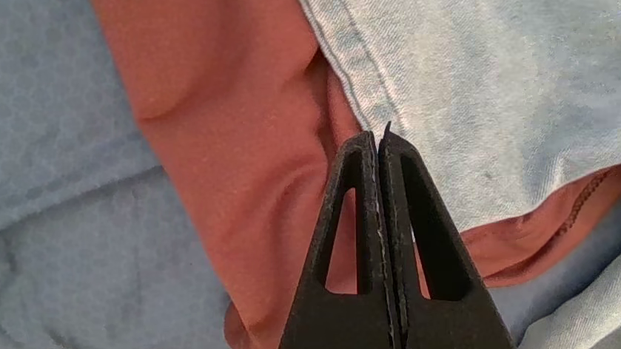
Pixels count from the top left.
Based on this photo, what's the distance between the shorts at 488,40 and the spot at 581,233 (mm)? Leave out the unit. 109
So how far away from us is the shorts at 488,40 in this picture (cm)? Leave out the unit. 18.7
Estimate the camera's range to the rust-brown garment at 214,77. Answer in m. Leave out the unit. 0.203
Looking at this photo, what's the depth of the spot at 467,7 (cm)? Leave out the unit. 18.6
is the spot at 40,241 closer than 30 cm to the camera Yes.
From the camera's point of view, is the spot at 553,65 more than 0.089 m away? Yes.
